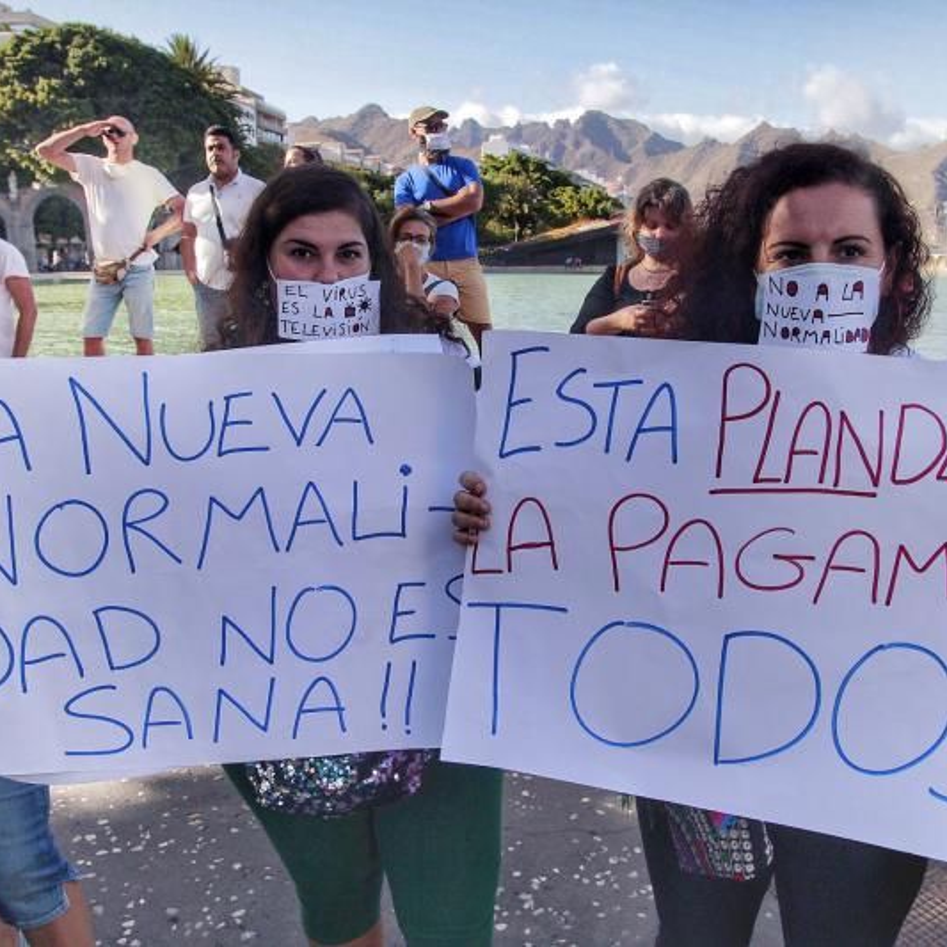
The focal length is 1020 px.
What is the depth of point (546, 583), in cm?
142.2
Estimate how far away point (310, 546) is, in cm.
147.6
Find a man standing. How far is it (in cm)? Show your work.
Pixel: (450, 214)
Edges: (421, 105), (482, 343)
Apparent size = sqrt((482 - 421)**2 + (343 - 105)**2) = 246 px
Real size ~ 105.4 cm
Distance from the camera = focal length * real size / apparent size = 1020 * 105.4 / 246 = 437.0 cm
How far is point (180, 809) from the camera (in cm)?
234.7
